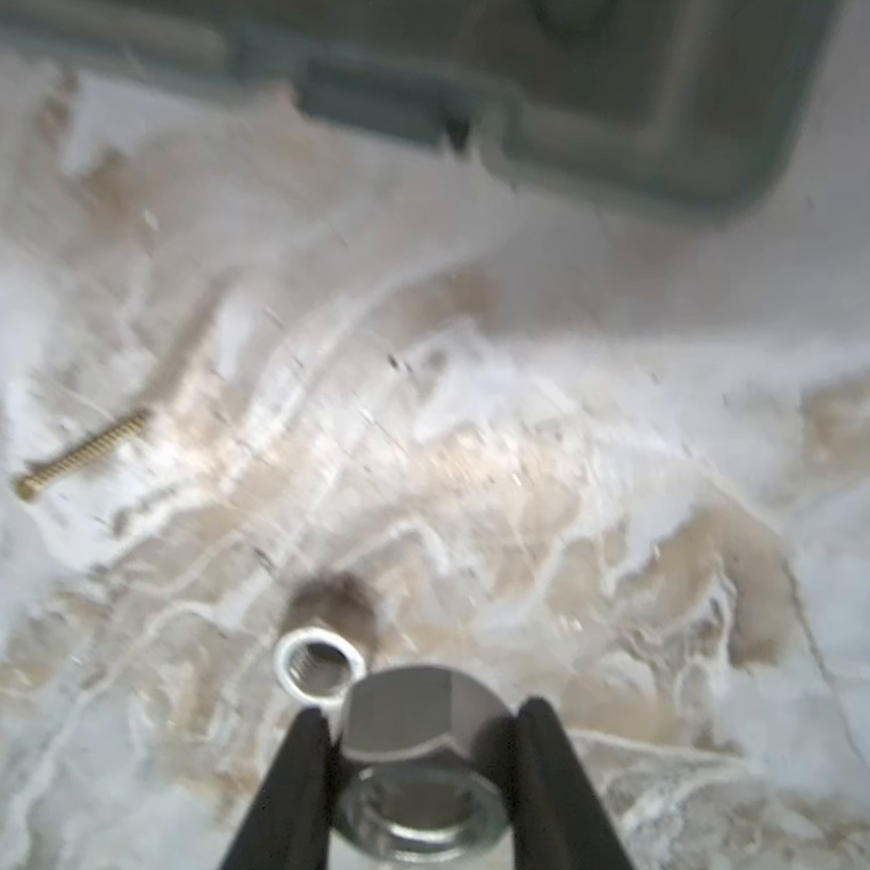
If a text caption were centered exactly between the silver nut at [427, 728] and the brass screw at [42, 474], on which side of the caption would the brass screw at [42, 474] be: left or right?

left

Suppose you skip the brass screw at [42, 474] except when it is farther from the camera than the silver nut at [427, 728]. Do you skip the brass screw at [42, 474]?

no

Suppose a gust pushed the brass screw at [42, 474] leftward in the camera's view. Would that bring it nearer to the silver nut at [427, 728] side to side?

no

